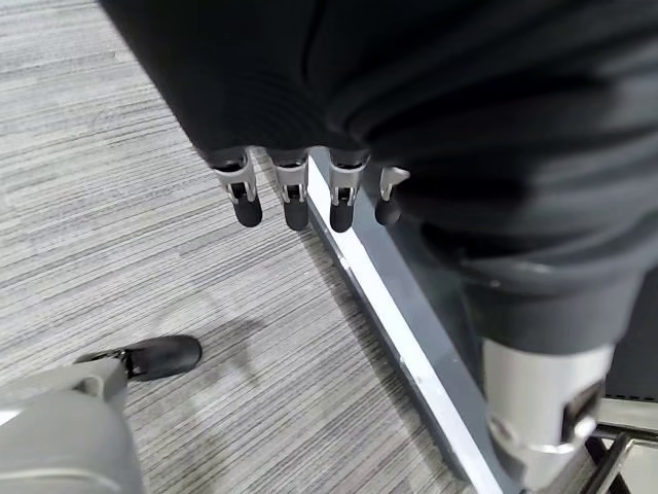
- Out of the spot at pixel [160, 433] and the spot at pixel [233, 83], which is closer in?
(A) the spot at pixel [233, 83]
(B) the spot at pixel [160, 433]
- A
- Is the spot at pixel [330, 92] at a shallower depth than the spot at pixel [433, 346]?
(A) Yes
(B) No
- A
- What distance separates the spot at pixel [350, 458] from the camera?
(A) 965 millimeters
(B) 608 millimeters
- B
- From the camera, how far is the spot at pixel [283, 396]?
(A) 293 millimeters
(B) 145 millimeters
(C) 1200 millimeters
(D) 593 millimeters
- D
- How far does the spot at pixel [462, 420] lie from the point of view of this shot?
(A) 1490 millimeters
(B) 532 millimeters
(C) 890 millimeters
- B
- Now find how far the spot at pixel [233, 83] is from the spot at pixel [350, 458].
(A) 6360 millimeters
(B) 1425 millimeters
(C) 3011 millimeters
(D) 675 millimeters
- D
- Tell me how far it is between the spot at pixel [330, 92] and the spot at pixel [462, 420].
(A) 591 millimeters
(B) 358 millimeters
(C) 974 millimeters
(D) 217 millimeters
- A
